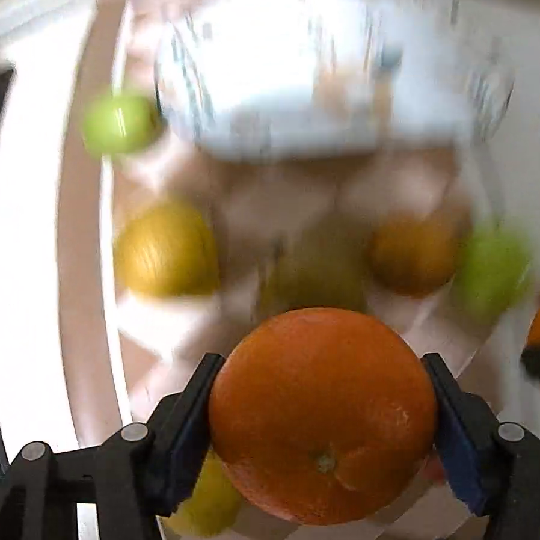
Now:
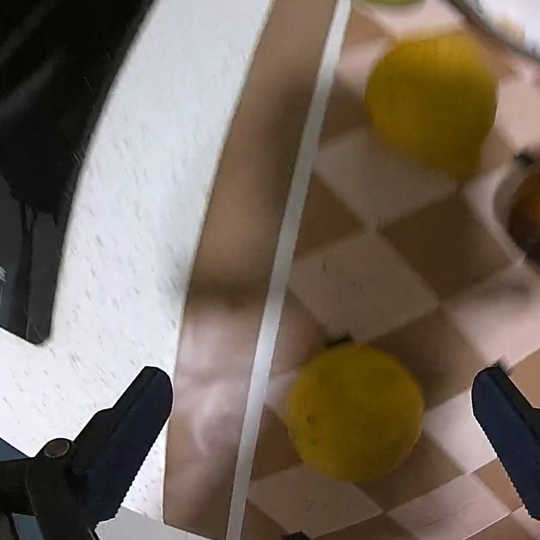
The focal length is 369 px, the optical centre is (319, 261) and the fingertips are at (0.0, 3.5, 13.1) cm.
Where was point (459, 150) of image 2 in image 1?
[200, 280]
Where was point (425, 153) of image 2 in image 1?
[176, 292]
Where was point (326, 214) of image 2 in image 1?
[136, 357]
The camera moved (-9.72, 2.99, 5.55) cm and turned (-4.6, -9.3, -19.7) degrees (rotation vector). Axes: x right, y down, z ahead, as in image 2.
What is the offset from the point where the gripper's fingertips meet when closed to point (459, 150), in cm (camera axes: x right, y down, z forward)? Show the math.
In image 1: (200, 280)
Lens distortion: too large to triangulate
Depth by eye ~ 13.9 cm
Right of the camera ~ 5.7 cm
Down from the camera ~ -4.6 cm
From the fingertips = (right, down, depth) - fingertips = (5.7, -4.6, 13.9) - (0.0, 3.5, 13.1) = (5.7, -8.1, 0.8) cm
Between the fingers? no
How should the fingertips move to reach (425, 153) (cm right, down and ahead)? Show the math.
In image 1: (176, 292)
Lens distortion: too large to triangulate
Depth by eye ~ 14.4 cm
Right of the camera ~ 4.4 cm
Down from the camera ~ -4.5 cm
From the fingertips = (right, down, depth) - fingertips = (4.4, -4.5, 14.4) - (0.0, 3.5, 13.1) = (4.4, -8.0, 1.3) cm
Between the fingers? no
